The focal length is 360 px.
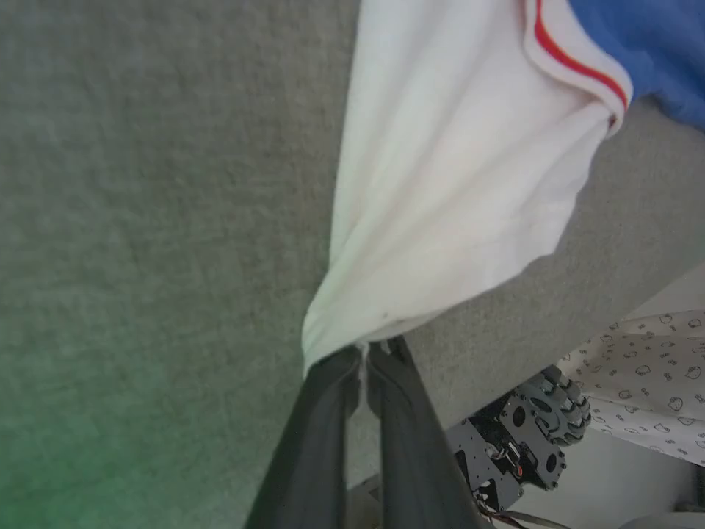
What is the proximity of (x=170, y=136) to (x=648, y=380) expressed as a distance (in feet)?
2.320

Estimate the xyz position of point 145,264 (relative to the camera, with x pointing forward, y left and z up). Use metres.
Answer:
(0.075, 0.042, 0.000)

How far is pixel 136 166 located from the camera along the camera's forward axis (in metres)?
0.070

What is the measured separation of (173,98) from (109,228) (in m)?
0.028

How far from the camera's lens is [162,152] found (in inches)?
2.83

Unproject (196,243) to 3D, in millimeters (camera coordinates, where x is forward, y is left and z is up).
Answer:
(79, 33, 4)

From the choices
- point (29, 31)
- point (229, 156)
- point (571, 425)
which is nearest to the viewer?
point (29, 31)

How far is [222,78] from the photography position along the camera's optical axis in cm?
7.4

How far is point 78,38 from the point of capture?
6.0 cm

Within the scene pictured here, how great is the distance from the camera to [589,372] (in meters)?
0.605

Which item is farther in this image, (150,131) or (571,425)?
(571,425)

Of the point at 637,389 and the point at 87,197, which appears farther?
the point at 637,389

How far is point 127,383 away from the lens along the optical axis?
0.254 feet

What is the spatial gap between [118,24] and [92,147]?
22 mm

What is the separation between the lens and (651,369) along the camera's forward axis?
1.761 feet

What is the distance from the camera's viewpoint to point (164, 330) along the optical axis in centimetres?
7.9

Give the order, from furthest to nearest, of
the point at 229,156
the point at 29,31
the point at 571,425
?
the point at 571,425
the point at 229,156
the point at 29,31

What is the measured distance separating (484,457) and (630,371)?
28.9 centimetres

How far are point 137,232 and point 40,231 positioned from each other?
0.049 feet

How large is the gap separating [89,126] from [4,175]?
15 mm

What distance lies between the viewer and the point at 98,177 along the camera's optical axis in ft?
0.220

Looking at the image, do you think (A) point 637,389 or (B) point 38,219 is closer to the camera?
(B) point 38,219

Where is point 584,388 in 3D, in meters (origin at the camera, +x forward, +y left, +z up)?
(0.598, -0.398, -0.213)
